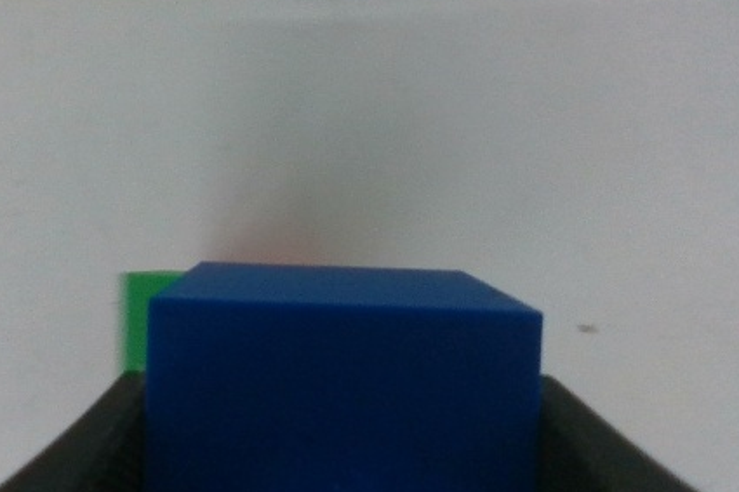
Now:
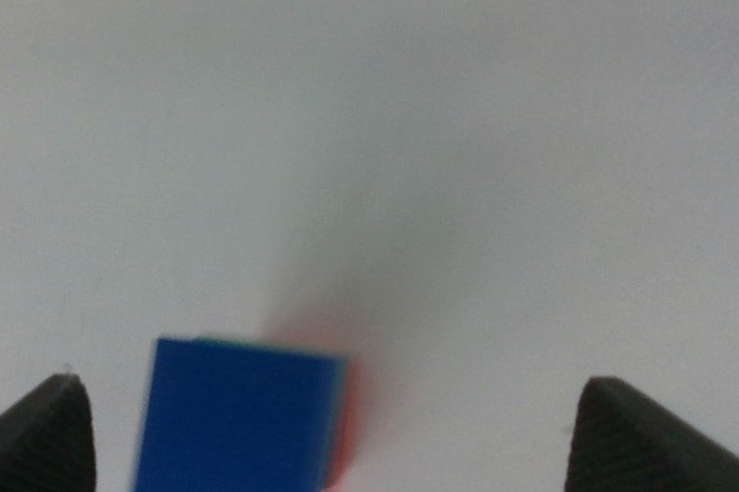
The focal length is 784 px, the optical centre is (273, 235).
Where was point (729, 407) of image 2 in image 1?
out of view
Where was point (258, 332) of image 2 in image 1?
[206, 258]
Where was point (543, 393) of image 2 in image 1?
[538, 293]
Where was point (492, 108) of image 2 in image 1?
out of view
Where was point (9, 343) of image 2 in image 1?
out of view
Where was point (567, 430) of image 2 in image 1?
[568, 331]
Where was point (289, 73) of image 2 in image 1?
out of view
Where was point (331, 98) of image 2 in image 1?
out of view
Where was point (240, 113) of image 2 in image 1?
out of view
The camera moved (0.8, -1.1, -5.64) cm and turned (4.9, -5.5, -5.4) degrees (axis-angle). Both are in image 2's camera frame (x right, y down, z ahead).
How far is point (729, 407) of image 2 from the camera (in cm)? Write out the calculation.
Match in image 1: out of view, so can't triangulate
Estimated depth ≈ 33.2 cm
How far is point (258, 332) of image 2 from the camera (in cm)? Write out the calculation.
Match in image 1: (206, 258)
Lens distortion: small
Corrected for the turn = (206, 258) rotated by (-4.9, 5.5, 5.4) degrees = (276, 322)
Parallax in x = 276 − 258 = 18 px
Pixels from centre = 276 − 273 = 3 px
Depth = (focal length × move right − pixels from centre × move ahead) ÷ parallax = (784 × 0.8 − 3 × (-5.64)) ÷ 18 = (627.2 − (-16.92)) ÷ 18 = 644.12 ÷ 18 = 35.8 cm
